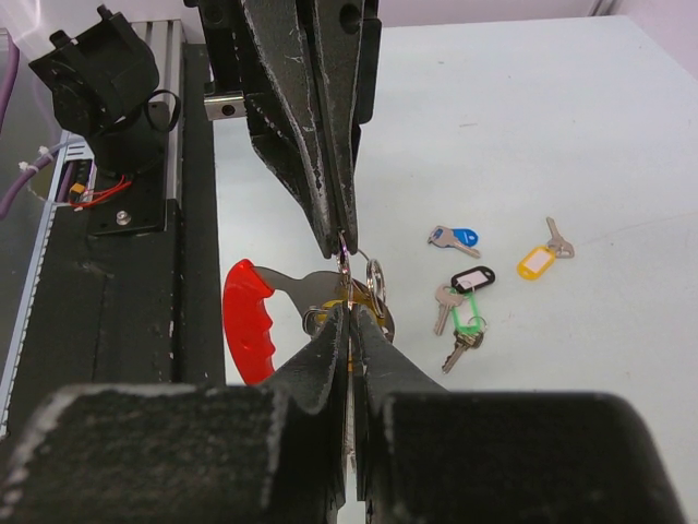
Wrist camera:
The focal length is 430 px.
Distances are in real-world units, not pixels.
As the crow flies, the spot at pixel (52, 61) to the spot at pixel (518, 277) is 17.0 in.
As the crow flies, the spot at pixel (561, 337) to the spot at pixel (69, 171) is 20.5 in.
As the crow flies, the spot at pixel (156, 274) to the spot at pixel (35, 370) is 4.6 in.
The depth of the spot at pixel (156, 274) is 15.2 in.
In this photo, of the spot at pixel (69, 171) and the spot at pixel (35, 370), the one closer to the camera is the spot at pixel (35, 370).
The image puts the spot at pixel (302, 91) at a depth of 5.6 in.
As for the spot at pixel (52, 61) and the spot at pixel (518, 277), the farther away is the spot at pixel (518, 277).
